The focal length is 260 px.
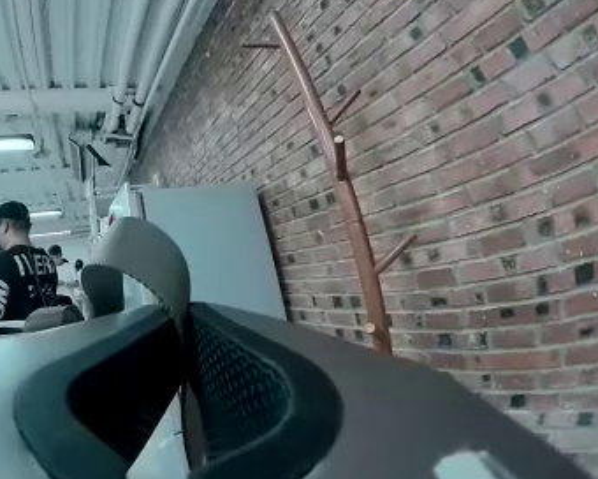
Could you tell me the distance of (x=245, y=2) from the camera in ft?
3.044

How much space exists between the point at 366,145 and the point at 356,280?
0.428 metres

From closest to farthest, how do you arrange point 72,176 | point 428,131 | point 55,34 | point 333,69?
1. point 428,131
2. point 333,69
3. point 55,34
4. point 72,176

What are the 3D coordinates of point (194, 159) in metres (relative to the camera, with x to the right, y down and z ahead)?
(-0.673, -0.525, 1.600)

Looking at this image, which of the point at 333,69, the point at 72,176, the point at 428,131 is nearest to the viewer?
the point at 428,131

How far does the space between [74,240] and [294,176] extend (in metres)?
3.676

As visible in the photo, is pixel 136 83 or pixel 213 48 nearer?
pixel 213 48

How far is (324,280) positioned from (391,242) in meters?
0.307

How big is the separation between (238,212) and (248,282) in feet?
0.897

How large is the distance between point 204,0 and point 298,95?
93.4 centimetres

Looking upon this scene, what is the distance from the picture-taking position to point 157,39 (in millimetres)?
1095

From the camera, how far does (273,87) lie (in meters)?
0.974

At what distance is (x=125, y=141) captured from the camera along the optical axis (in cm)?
215.3

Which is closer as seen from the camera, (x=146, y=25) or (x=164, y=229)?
(x=164, y=229)

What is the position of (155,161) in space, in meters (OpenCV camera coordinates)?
(-1.375, -0.749, 2.241)

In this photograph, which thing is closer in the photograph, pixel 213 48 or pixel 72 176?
pixel 213 48

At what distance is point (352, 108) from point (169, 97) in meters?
1.693

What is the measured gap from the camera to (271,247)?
1.213m

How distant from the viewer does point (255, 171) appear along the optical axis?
1182 mm

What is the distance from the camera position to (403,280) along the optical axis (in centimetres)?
81.4

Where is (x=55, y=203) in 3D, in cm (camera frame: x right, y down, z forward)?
(-340.1, -36.1, 267.6)

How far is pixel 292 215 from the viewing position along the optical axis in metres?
1.077

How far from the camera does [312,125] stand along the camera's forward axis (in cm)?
90.6
